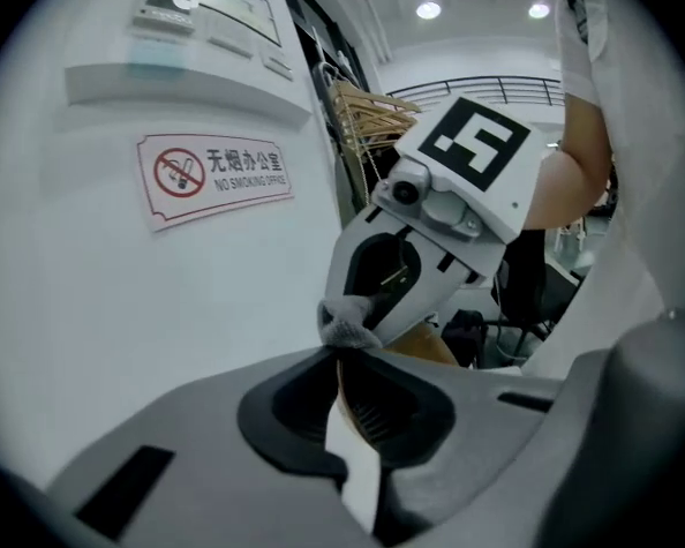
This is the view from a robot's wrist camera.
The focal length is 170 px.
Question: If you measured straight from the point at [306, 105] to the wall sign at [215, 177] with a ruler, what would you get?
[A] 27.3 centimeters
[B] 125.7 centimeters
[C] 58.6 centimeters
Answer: A

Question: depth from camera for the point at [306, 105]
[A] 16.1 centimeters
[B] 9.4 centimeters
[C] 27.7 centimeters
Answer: C

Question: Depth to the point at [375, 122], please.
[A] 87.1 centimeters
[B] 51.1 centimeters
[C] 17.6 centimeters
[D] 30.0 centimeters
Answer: B

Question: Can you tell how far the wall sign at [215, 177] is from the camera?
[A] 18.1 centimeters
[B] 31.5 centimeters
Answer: A

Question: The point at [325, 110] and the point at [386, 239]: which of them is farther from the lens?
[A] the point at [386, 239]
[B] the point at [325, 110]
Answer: B

